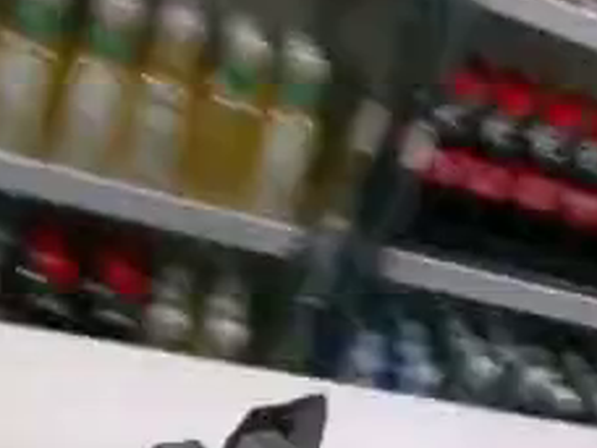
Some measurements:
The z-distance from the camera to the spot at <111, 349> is 20.7 in.
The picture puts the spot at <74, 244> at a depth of 43.9 in.
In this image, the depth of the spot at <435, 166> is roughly 42.0 in.
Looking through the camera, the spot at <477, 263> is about 43.7 in away.
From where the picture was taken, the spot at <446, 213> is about 43.5 in away.
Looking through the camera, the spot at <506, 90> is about 43.1 in away.
